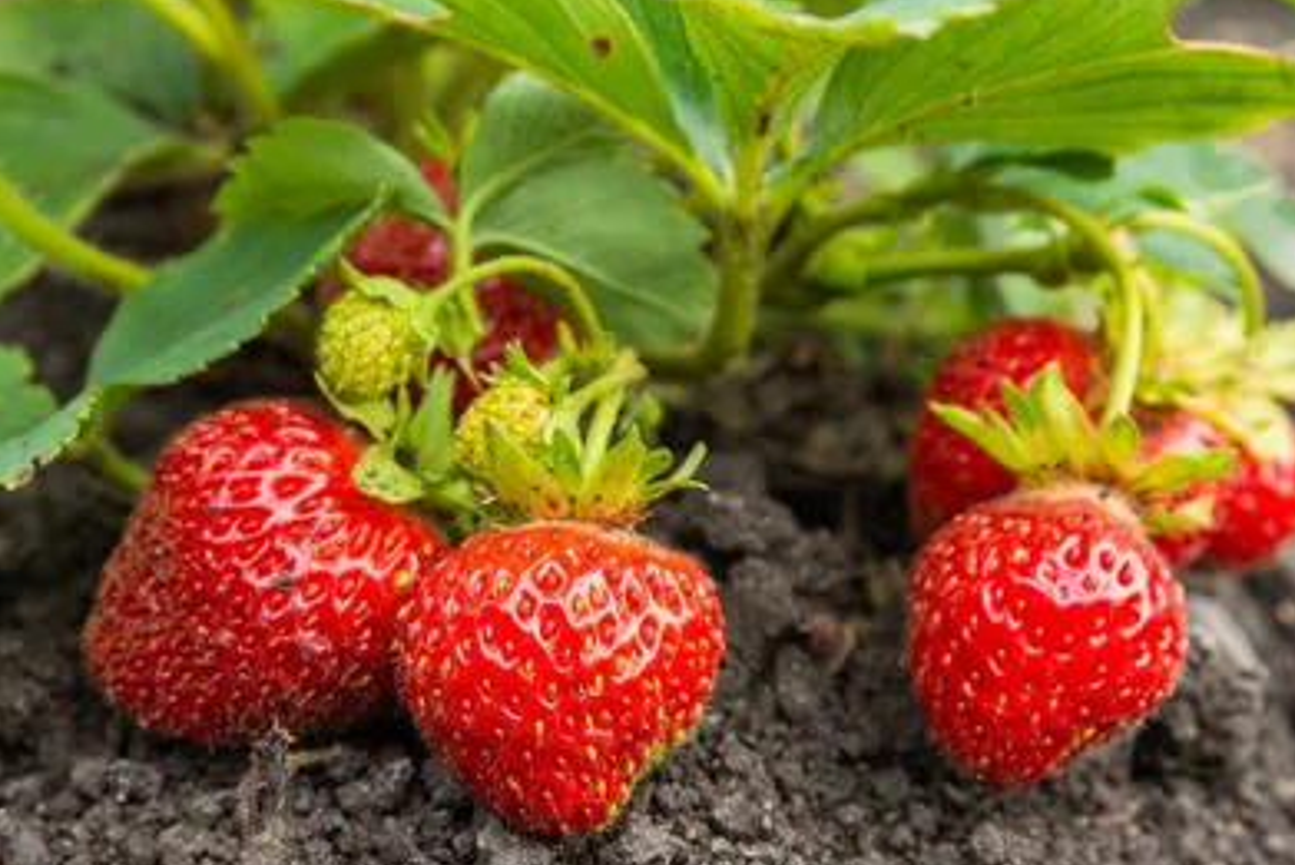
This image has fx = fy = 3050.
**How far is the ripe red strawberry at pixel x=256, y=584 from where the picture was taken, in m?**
Roughly 0.323 metres from the viewpoint.

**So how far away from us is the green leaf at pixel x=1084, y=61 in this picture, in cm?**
It's about 31.4 centimetres away.

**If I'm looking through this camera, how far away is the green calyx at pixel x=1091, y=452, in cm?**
33.7 centimetres, roughly.

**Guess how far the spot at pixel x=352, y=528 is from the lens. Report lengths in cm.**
32.5 centimetres, roughly.

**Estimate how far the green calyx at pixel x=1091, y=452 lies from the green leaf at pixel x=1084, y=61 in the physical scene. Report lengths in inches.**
About 1.8 inches.

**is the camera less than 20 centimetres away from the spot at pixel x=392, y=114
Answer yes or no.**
no

